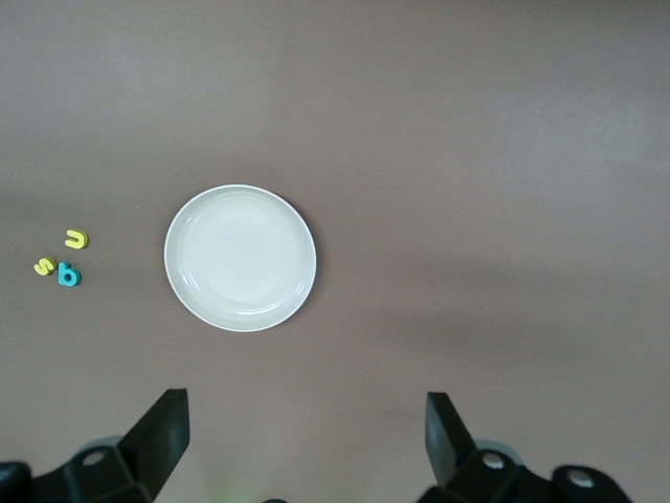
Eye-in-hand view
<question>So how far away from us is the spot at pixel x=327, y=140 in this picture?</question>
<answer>About 20.4 in</answer>
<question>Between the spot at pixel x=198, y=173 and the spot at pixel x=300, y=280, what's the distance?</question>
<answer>About 7.6 in</answer>
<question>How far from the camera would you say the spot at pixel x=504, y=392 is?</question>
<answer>About 23.8 in</answer>
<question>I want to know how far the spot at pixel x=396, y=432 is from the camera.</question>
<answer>About 24.4 in</answer>
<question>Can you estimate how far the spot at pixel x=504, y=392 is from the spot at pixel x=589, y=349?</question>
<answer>About 5.5 in</answer>
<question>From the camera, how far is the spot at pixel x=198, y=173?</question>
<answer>About 20.7 in</answer>
